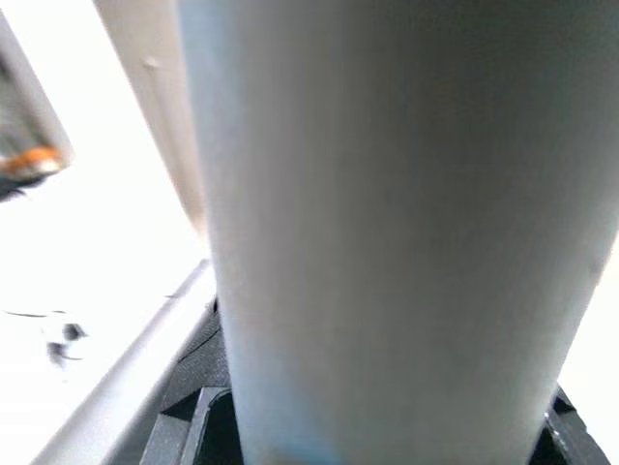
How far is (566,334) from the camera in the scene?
5.2 centimetres

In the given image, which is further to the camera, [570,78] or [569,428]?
[569,428]

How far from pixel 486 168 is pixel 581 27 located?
0.046 ft

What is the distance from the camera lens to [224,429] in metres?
0.064

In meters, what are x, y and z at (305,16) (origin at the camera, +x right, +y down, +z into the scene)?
(0.000, -0.020, 0.036)

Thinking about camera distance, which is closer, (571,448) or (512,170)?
(512,170)

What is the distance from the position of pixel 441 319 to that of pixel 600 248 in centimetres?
2.1

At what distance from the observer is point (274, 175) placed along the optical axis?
42mm

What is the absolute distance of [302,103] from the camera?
38mm

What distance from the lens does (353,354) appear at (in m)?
0.049

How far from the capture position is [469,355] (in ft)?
0.158

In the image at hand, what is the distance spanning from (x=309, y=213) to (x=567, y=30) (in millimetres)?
29

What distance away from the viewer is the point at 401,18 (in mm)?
33

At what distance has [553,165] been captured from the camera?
0.038 meters

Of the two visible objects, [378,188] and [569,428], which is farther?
[569,428]

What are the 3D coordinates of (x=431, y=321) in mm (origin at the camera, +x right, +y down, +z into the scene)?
(14, 11, 46)

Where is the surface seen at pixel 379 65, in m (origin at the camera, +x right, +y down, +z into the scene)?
(0.006, -0.015, 0.035)

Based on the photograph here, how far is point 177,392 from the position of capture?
64 mm
